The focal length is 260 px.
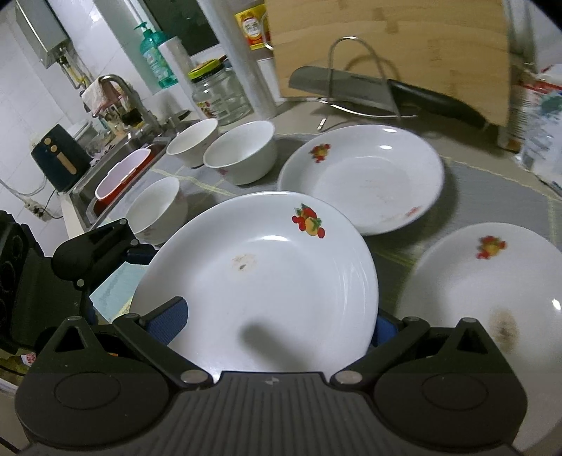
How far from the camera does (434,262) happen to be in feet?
0.569

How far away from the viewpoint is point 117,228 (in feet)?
0.693

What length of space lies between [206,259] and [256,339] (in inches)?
2.95

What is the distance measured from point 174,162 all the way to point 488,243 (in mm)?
562

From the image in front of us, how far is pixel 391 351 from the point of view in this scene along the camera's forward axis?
69 mm

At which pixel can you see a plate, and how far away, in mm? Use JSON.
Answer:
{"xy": [260, 277], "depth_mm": 175}

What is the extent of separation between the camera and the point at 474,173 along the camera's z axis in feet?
0.761

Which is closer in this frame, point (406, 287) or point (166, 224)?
point (406, 287)

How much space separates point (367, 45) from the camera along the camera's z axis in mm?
234

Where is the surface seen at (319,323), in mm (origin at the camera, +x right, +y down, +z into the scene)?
(27, 47, 140)

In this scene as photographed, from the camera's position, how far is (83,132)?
1164 mm

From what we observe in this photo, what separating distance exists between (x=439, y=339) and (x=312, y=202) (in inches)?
4.37

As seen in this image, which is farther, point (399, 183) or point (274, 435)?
point (399, 183)

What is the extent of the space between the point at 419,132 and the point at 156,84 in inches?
36.19

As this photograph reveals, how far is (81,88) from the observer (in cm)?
106.4

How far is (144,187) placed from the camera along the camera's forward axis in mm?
510

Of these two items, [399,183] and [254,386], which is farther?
[399,183]

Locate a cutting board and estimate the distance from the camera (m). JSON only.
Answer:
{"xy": [390, 46], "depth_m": 0.237}

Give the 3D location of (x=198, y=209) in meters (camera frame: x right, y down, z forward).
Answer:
(-0.109, -0.044, 0.381)
